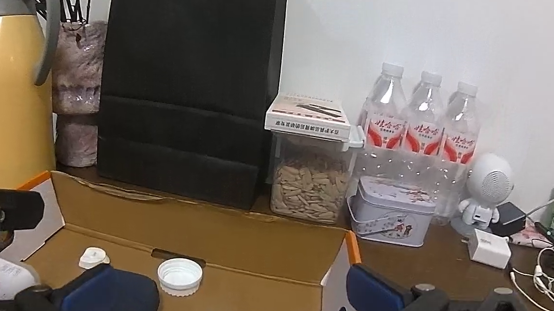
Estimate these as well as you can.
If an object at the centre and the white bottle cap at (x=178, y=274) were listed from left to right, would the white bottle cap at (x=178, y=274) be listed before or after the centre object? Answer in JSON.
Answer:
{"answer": "before"}
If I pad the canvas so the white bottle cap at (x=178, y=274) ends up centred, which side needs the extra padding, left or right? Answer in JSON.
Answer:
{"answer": "left"}
